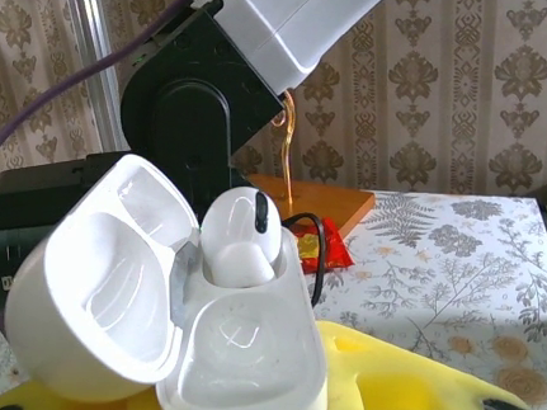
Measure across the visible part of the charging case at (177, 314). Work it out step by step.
True size ≈ 3.8 cm
Endpoints: (51, 235), (326, 408)
Size in pixels = sqrt((326 - 51)^2 + (408 - 235)^2) = 325 px
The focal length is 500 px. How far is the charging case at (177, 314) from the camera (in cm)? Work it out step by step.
Distance from the camera = focal length * true size / size in pixels = 500 * 3.8 / 325 = 5.8 cm
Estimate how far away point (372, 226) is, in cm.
63.5
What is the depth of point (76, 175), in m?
0.24
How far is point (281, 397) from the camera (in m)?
0.06
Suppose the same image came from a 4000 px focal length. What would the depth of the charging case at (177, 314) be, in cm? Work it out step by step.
Distance from the camera = focal length * true size / size in pixels = 4000 * 3.8 / 325 = 46.8 cm
